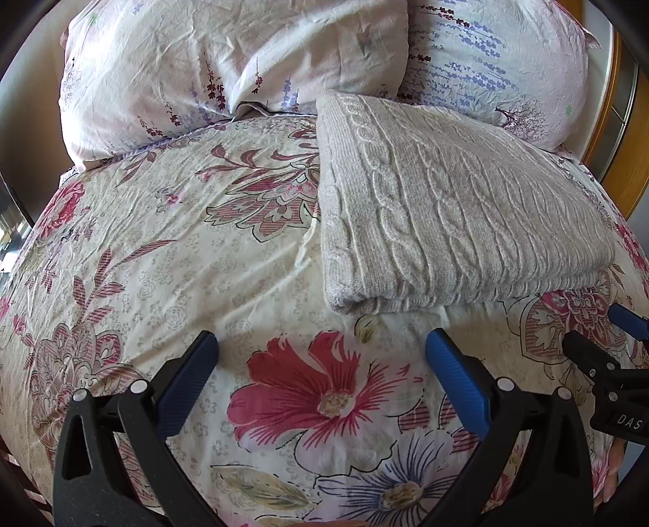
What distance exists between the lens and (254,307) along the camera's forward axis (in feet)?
0.388

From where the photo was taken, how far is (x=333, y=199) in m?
0.117

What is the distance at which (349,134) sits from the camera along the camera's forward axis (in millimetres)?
127

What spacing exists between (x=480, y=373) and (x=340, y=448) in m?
0.062

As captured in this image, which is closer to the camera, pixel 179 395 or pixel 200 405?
pixel 179 395

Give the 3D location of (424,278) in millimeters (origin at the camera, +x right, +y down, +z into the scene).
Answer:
(41, 6, 95)

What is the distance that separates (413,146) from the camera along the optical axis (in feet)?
0.389

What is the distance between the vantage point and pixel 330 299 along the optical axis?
105mm

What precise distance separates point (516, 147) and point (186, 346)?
0.995ft

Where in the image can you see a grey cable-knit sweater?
(446, 211)

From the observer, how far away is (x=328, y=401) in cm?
9.5

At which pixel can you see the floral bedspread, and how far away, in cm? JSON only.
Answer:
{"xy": [182, 264], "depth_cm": 13.4}

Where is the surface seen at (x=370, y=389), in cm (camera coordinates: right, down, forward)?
(2.0, 5.4, 9.7)

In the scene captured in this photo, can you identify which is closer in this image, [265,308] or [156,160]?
[265,308]

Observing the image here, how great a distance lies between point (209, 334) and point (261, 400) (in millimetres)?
37

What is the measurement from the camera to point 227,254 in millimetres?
138

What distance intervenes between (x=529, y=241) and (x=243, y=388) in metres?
0.161

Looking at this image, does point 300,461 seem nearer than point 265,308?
Yes

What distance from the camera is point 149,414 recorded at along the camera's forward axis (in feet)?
0.168
